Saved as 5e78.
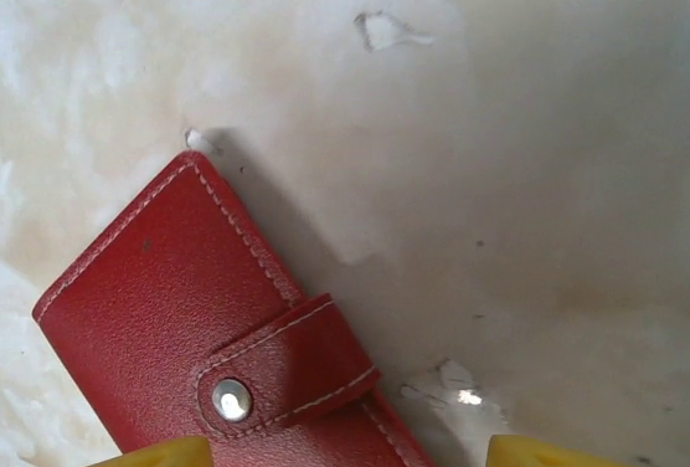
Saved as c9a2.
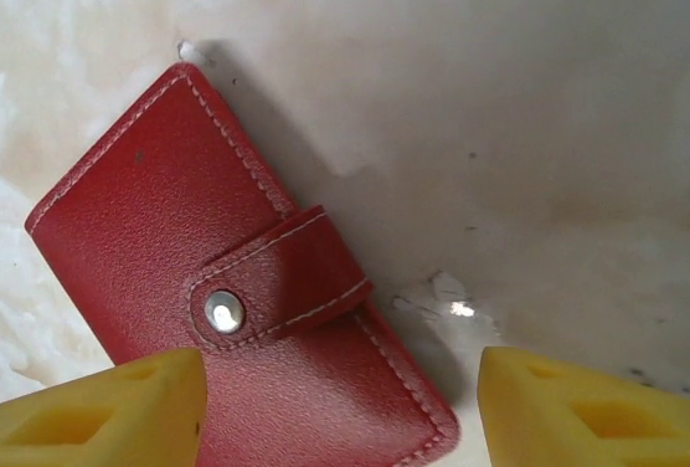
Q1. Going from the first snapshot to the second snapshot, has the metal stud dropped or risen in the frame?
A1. Risen.

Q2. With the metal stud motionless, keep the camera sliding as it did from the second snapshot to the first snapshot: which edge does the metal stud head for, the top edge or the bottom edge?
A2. The bottom edge.

